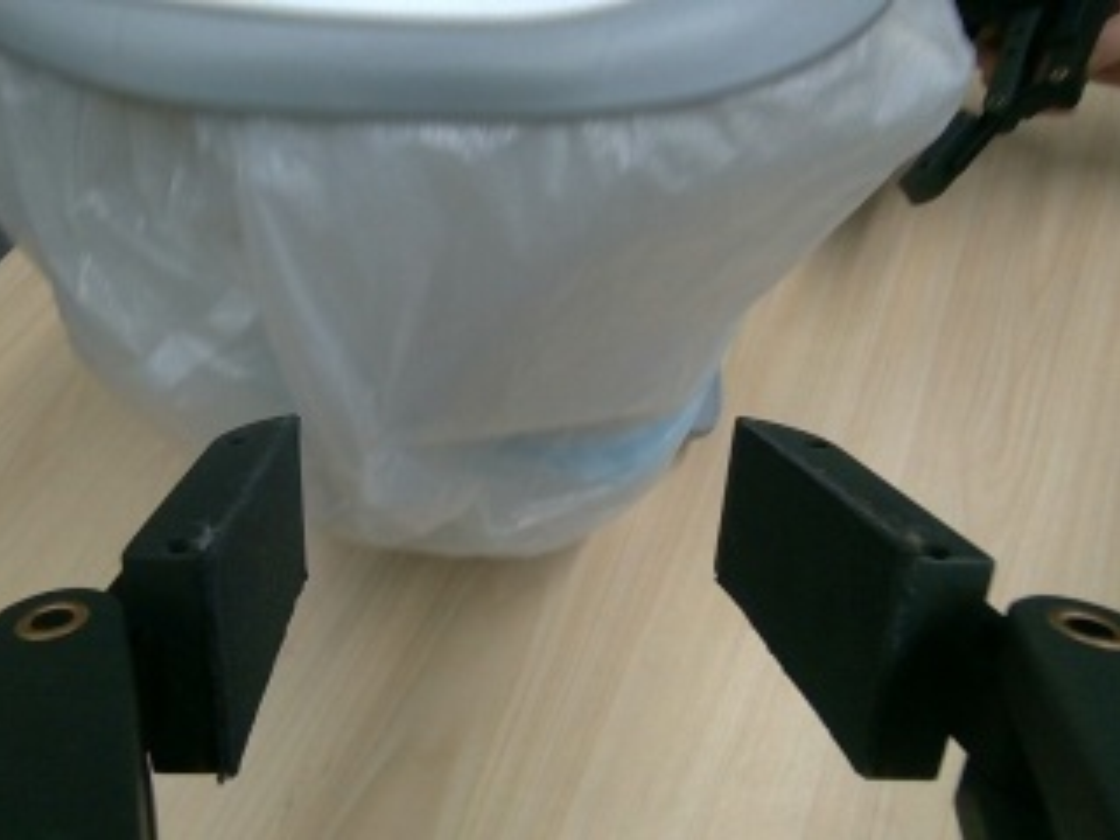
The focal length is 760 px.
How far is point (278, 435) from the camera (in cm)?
9.3
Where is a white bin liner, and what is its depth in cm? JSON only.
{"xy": [456, 288], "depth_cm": 15.5}
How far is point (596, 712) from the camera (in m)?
0.31
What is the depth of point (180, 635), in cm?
7.0
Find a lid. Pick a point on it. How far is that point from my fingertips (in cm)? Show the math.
Where the fingertips would meet: pixel (513, 470), depth ≈ 11.4 cm
Lid: pixel (439, 61), depth ≈ 13.0 cm
Ahead = object depth - fingertip depth = 13.0 - 11.4 = 1.6 cm
Right of the fingertips ≈ -1.1 cm
Down from the fingertips ≈ -6.9 cm
Distance = √(ahead² + right² + down²) = √(1.6² + (-1.1)² + (-6.9)²) = 7.2 cm
